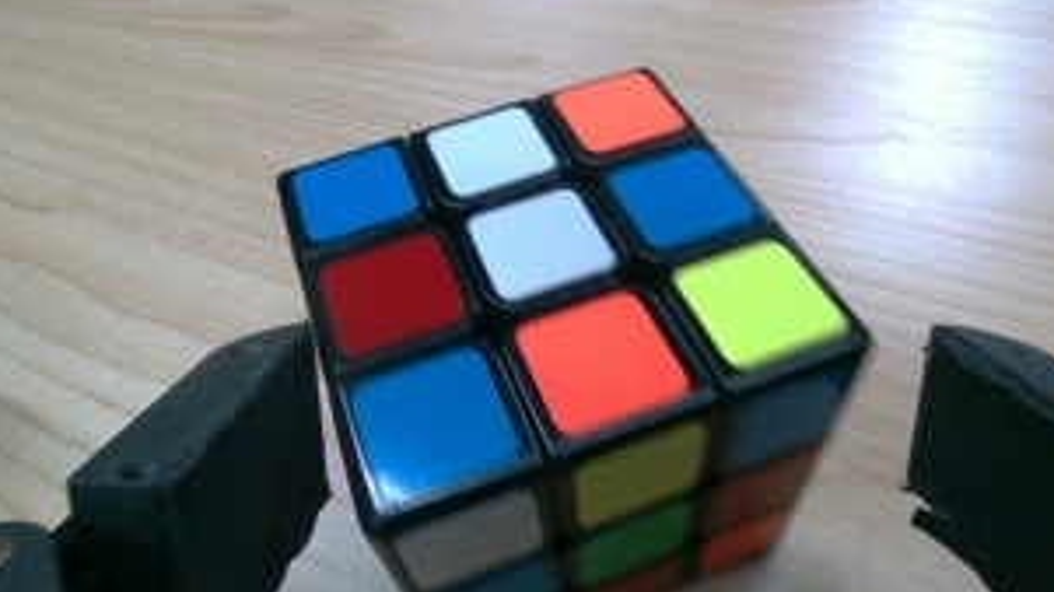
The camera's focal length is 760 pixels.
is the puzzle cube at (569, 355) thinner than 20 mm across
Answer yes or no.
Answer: No
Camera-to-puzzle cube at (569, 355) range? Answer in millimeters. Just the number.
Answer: 72
